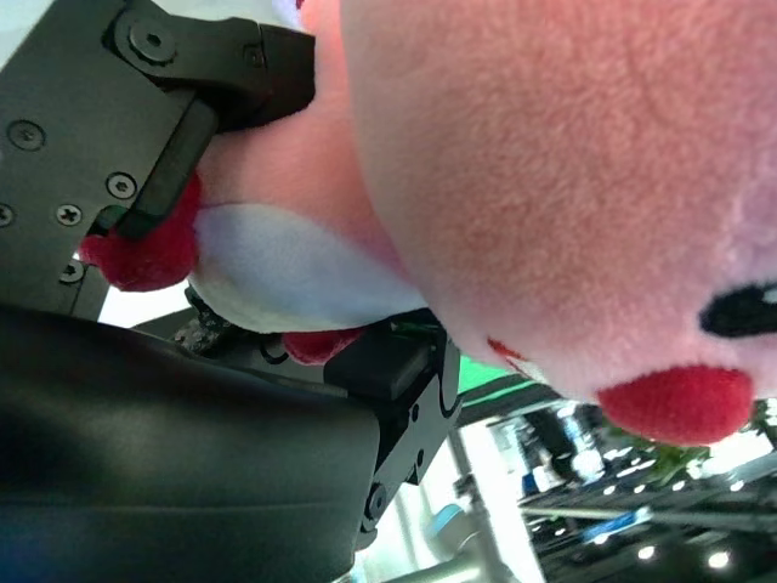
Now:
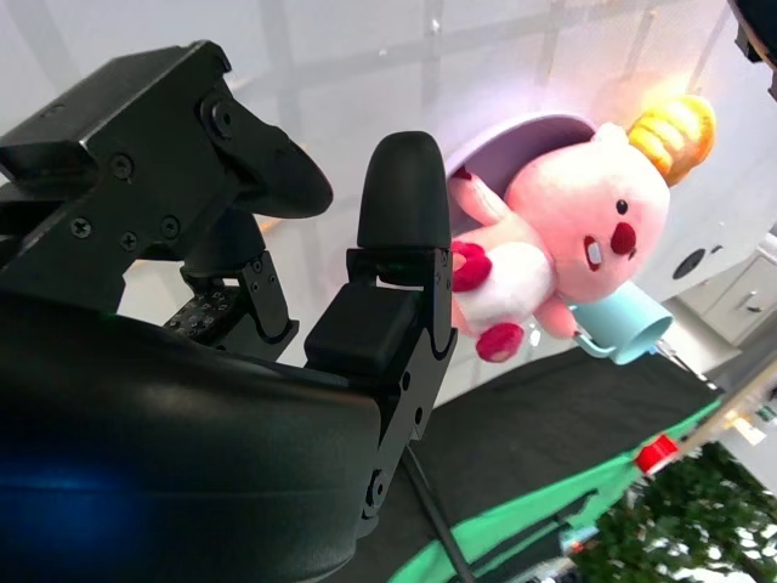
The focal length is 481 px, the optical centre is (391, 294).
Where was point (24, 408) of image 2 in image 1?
on the gripper
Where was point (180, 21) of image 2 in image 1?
out of view
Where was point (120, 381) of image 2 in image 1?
on the gripper
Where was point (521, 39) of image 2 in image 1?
out of view
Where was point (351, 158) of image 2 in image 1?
out of view
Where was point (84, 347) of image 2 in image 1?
on the gripper
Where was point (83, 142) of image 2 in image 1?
moved
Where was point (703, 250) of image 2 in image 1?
out of view
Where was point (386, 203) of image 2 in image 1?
moved
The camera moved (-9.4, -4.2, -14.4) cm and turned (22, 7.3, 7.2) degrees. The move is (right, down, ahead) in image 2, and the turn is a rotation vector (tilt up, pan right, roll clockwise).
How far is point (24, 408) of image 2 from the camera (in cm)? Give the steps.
In image 1: it moves with the camera, so can't triangulate
Depth by eye ≈ 4.9 cm
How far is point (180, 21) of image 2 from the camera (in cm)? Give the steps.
In image 1: out of view, so can't triangulate
Depth by eye ≈ 20.4 cm
